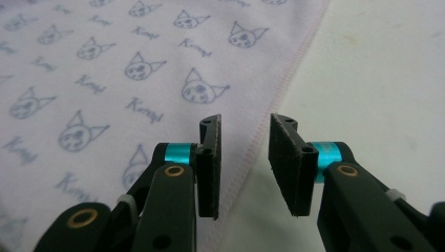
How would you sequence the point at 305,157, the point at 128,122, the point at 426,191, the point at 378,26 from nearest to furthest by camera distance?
the point at 305,157, the point at 426,191, the point at 128,122, the point at 378,26

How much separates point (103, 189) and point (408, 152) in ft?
0.490

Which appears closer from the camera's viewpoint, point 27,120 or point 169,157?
point 169,157

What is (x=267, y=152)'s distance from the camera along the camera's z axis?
0.104m

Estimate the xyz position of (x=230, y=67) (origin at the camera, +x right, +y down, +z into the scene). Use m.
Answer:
(0.006, -0.041, 0.157)

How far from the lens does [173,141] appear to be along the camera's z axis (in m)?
0.122

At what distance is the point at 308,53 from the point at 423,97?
0.228ft

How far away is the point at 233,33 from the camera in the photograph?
0.176m

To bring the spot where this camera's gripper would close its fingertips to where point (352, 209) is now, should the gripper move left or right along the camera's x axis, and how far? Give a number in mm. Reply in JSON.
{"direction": "right", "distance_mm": 22}

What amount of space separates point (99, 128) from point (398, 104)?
174 mm

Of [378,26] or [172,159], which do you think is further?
[378,26]

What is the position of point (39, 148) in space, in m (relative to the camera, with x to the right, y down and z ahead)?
(-0.109, 0.013, 0.135)

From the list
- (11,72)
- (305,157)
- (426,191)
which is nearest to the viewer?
(305,157)

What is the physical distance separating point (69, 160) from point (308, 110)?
137 mm

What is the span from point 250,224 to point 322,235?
1.11 inches

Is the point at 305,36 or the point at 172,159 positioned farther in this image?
the point at 305,36

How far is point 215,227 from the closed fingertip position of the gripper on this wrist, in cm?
4.0

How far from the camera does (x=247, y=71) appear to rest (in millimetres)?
153

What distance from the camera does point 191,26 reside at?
0.613ft

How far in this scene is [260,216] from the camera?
0.090 m

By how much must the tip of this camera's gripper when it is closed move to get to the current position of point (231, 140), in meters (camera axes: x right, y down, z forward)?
(-0.004, -0.001, 0.004)

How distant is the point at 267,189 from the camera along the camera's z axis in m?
0.095

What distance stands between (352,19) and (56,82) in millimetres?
228

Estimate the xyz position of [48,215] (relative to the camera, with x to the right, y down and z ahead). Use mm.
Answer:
(-81, 41, 106)

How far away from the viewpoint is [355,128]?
12.1 centimetres

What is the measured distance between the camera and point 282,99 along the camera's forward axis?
0.136m

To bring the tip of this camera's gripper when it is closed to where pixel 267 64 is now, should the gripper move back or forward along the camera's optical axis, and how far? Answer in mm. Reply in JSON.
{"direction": "forward", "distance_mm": 41}
